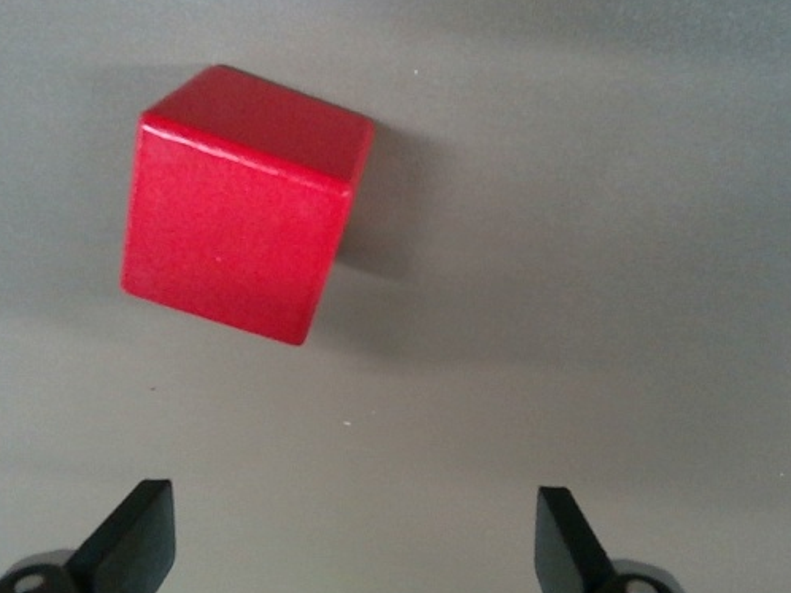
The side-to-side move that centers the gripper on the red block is 2.3cm left.
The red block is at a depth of 14.5cm.
